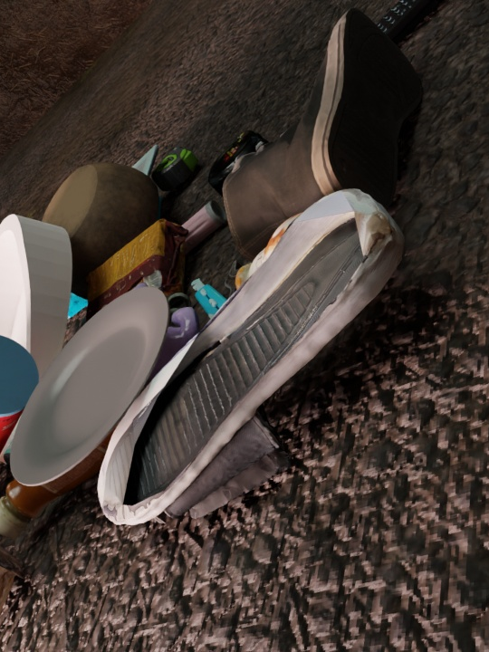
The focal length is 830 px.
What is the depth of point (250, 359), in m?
0.477
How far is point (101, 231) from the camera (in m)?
1.033
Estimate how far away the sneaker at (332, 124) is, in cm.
66.0
